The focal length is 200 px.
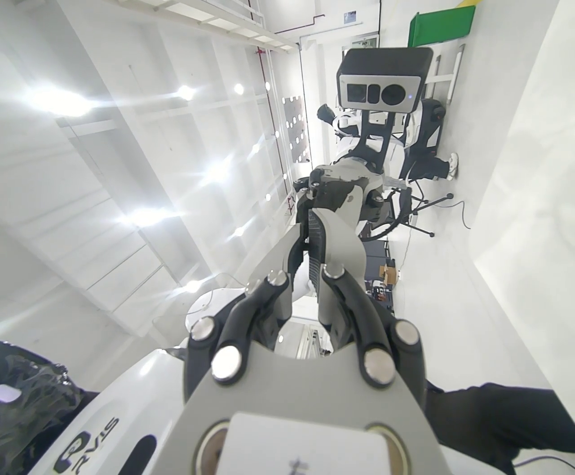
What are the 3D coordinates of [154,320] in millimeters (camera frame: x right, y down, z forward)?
(-3866, 2523, 5143)

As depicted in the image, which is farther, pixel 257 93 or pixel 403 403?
pixel 257 93

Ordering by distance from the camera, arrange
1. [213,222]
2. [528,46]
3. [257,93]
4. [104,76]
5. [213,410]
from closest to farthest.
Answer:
[213,410], [528,46], [104,76], [213,222], [257,93]

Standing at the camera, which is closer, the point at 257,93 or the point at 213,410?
the point at 213,410

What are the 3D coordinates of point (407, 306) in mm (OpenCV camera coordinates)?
(1794, 1468, 3494)

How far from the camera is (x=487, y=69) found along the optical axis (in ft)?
4.91

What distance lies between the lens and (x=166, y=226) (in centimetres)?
513.2

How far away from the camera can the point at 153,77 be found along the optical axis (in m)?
4.58

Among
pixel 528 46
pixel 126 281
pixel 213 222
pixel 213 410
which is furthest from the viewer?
pixel 213 222

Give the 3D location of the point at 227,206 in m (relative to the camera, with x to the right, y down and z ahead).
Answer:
(-2.422, -0.482, 6.233)

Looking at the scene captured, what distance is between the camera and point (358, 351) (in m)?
0.06

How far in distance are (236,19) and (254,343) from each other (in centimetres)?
789.1

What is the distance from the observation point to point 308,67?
6827 mm

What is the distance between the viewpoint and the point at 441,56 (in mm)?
2315

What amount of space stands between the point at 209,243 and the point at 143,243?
1518mm

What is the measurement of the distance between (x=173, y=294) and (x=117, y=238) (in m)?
2.00

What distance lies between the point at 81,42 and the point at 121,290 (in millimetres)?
4915

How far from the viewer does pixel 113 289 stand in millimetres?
4432

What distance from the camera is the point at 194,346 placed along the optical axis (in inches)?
2.63

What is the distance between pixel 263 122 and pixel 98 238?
5.75m

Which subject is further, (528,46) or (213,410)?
(528,46)

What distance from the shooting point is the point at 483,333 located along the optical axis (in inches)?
58.06
